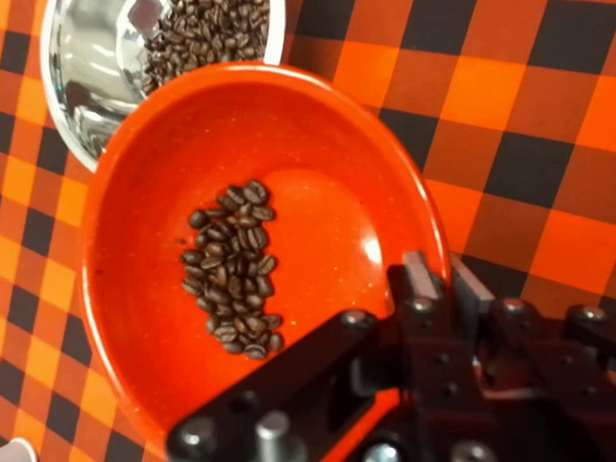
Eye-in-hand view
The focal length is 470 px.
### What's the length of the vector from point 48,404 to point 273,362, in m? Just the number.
0.469

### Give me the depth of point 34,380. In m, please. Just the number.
0.486

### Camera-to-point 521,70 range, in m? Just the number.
0.275

